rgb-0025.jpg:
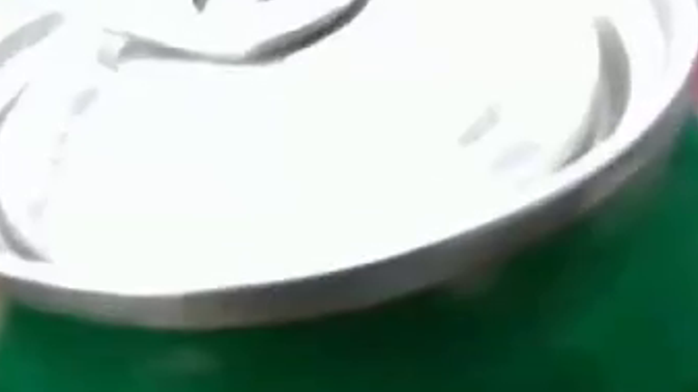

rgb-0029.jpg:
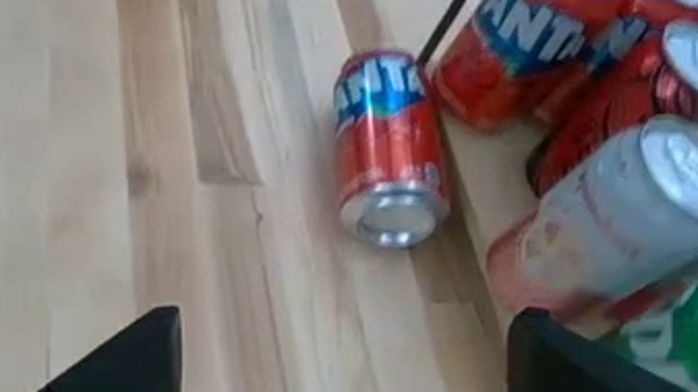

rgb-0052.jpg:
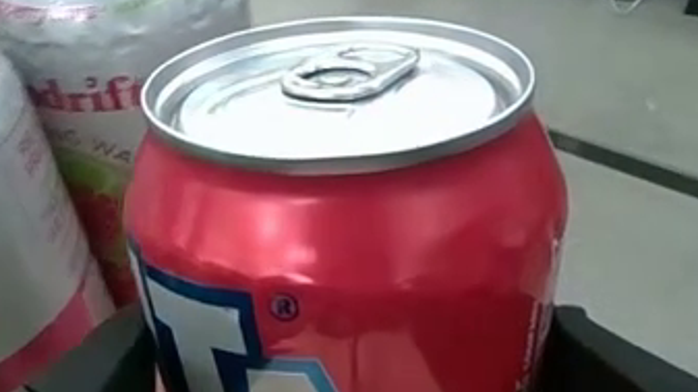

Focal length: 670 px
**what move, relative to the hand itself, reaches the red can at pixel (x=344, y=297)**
left by 4 millimeters, up by 21 millimeters and back by 27 millimeters

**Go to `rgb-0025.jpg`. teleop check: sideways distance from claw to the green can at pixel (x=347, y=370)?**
left by 6 millimeters

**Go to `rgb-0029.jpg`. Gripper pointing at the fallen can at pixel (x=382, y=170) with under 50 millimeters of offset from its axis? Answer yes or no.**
no

